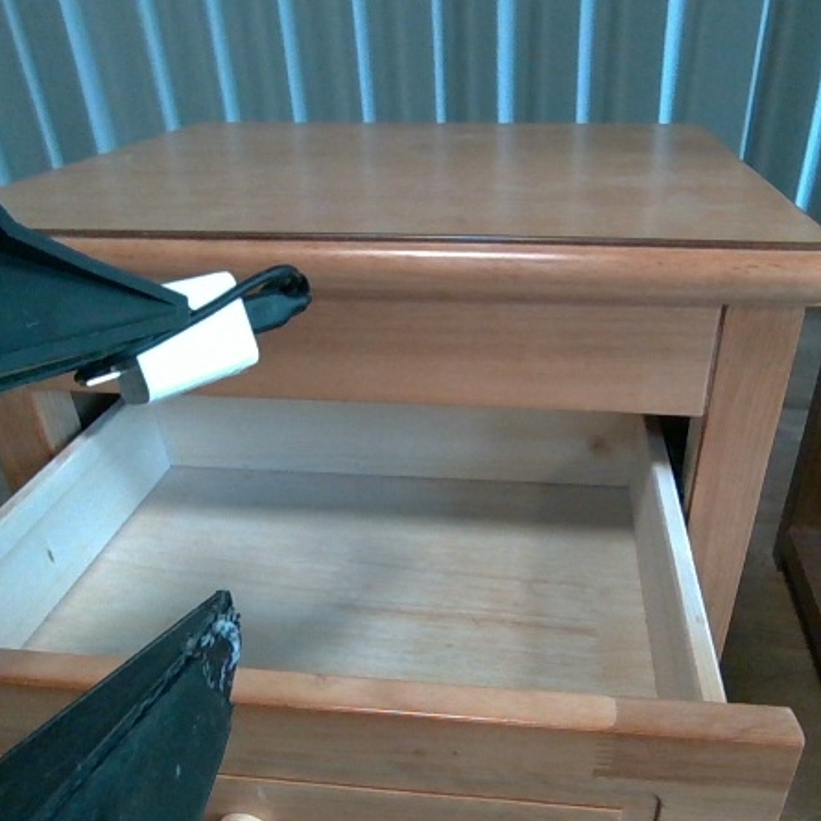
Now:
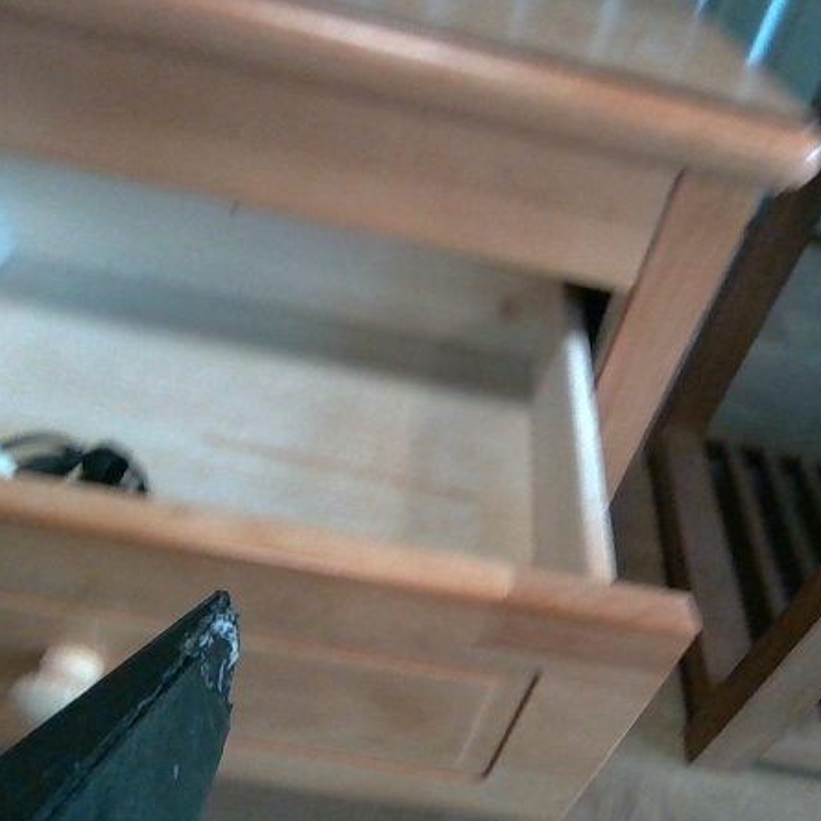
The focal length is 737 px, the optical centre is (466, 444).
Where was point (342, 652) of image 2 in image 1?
[474, 795]
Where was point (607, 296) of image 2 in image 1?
[687, 419]
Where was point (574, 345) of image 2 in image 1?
[660, 474]
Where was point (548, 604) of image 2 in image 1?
[652, 730]
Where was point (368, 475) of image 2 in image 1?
[487, 621]
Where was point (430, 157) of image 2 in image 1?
[499, 336]
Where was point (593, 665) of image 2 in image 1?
[710, 786]
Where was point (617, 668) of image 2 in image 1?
[734, 788]
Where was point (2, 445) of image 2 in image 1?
hidden
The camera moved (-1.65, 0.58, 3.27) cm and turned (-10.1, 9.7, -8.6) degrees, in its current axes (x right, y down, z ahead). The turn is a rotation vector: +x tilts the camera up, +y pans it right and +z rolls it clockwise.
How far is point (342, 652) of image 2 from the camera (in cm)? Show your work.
In image 1: (474, 795)
Lens distortion: small
With the camera's turn undone = (474, 795) rotated by (10.1, -9.7, 8.6) degrees = (311, 640)
Parallax in x = 311 - 342 = -31 px
Pixels from centre = 311 - 466 = -155 px
Depth = (focal length · move right - pixels from centre · move ahead) / parallax = (737 · (-1.65) - (-155) · 3.27) / (-31) = (-1216.05 - (-506.85)) / (-31) = -709.2 / (-31) = 22.9 cm
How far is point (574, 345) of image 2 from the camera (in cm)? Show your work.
In image 1: (660, 474)
Lens distortion: small
With the camera's turn undone = (660, 474) rotated by (10.1, -9.7, 8.6) degrees = (535, 364)
Parallax in x = 535 - 574 = -39 px
Pixels from centre = 535 - 466 = 69 px
Depth = (focal length · move right - pixels from centre · move ahead) / parallax = (737 · (-1.65) - 69 · 3.27) / (-39) = (-1216.05 - 225.63) / (-39) = -1441.68 / (-39) = 37.0 cm
